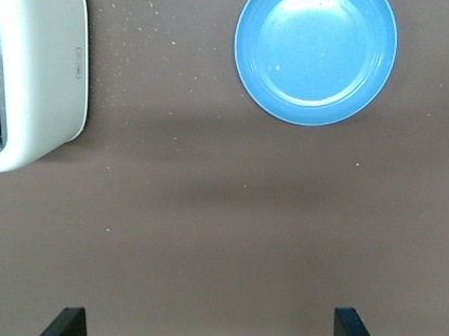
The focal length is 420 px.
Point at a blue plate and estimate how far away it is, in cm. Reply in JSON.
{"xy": [315, 35], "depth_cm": 52.7}
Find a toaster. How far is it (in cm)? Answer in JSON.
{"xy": [10, 4], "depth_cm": 38.4}
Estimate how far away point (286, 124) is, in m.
0.573
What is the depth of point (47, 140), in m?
0.464
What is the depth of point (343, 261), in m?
0.636
